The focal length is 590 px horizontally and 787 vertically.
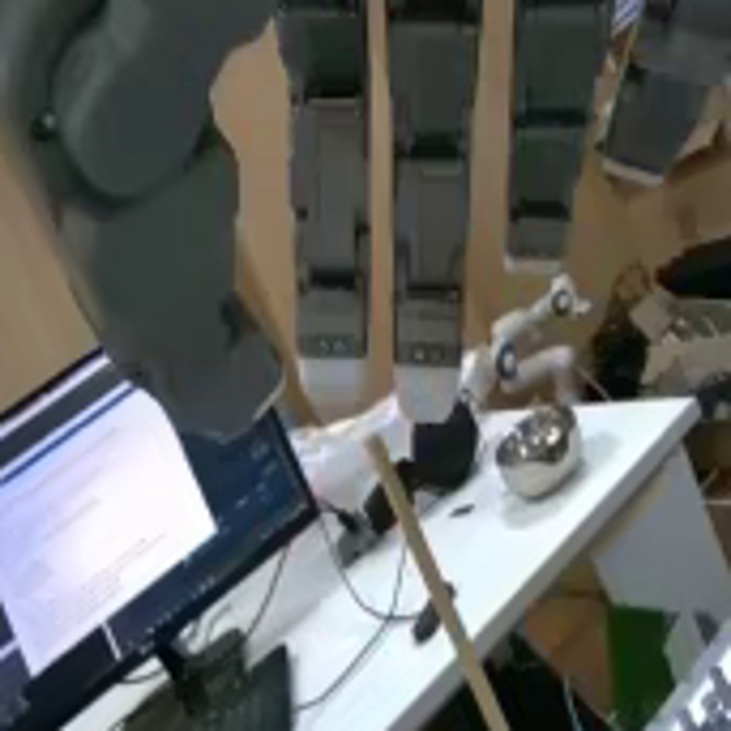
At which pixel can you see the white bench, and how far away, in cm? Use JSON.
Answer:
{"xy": [369, 681], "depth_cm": 61.2}

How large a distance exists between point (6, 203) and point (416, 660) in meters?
2.393

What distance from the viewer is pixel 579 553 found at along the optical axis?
2.004 ft

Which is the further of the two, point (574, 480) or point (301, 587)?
point (301, 587)

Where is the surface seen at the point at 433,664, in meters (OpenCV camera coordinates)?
(0.067, 0.218, 0.566)

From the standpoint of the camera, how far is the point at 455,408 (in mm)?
914

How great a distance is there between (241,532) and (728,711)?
689 mm

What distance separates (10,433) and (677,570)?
0.890 m

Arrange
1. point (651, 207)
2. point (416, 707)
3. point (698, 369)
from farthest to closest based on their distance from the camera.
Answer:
point (651, 207) → point (698, 369) → point (416, 707)

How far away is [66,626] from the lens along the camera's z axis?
0.819 metres

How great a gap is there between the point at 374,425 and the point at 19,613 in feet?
1.780

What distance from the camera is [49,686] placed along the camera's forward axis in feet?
2.649

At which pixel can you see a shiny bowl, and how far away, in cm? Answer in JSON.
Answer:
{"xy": [536, 450], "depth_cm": 71.4}

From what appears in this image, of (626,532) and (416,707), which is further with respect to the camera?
(626,532)

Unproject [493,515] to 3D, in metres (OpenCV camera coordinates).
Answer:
(0.165, 0.144, 0.745)

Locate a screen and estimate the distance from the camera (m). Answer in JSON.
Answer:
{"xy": [83, 532], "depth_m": 0.836}

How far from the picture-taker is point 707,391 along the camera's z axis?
6.165 feet

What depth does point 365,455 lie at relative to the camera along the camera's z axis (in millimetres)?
988

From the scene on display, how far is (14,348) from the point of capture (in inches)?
92.62

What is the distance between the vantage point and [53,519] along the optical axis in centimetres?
83.4
